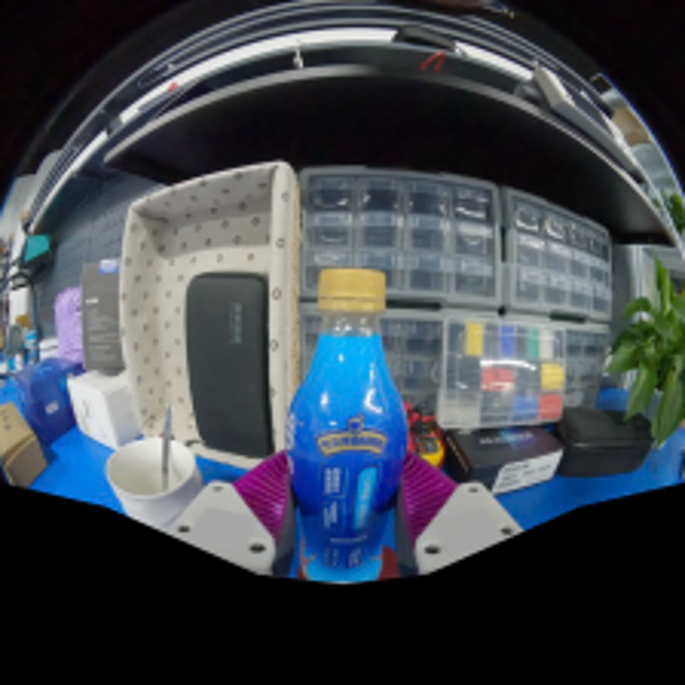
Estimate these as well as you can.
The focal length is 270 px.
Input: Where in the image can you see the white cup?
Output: (151, 472)
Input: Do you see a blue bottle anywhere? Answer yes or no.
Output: Yes
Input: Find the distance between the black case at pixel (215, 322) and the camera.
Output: The camera is separated from the black case at pixel (215, 322) by 0.259 m.
